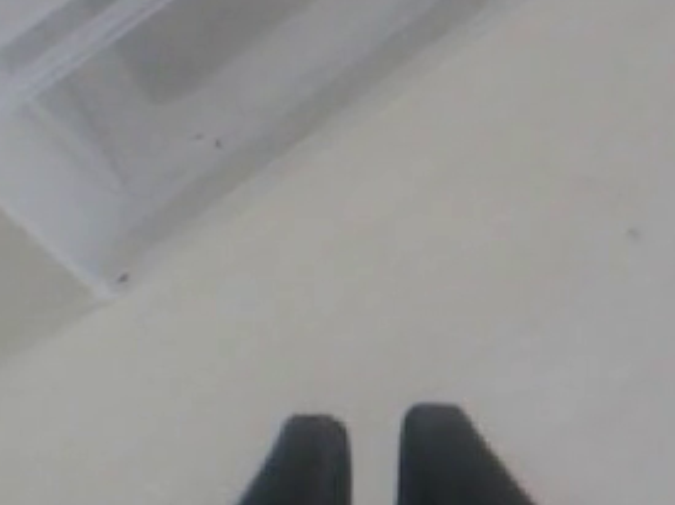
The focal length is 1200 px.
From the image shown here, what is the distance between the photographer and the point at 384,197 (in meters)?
0.337

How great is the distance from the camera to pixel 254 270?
1.122 feet

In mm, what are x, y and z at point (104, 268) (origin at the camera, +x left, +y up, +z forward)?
(69, -5, 359)

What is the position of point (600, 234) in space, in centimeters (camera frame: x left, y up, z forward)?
(-6.6, 0.5, 30.0)

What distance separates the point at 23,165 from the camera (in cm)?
32.8

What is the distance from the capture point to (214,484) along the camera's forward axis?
306 mm

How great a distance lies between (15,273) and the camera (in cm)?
38.2

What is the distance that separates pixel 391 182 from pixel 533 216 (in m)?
0.047

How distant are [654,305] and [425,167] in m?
0.083

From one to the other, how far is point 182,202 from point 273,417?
86 millimetres

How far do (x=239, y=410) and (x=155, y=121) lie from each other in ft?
0.367

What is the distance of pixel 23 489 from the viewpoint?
330 mm

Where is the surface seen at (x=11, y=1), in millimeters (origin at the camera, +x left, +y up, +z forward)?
(82, 64, 307)

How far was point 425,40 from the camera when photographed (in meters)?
0.366

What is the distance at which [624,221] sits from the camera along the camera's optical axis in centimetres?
29.8

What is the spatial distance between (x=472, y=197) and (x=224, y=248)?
7.6 centimetres

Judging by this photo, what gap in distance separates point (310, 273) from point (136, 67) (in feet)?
0.372

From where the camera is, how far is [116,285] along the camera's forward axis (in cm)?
36.0
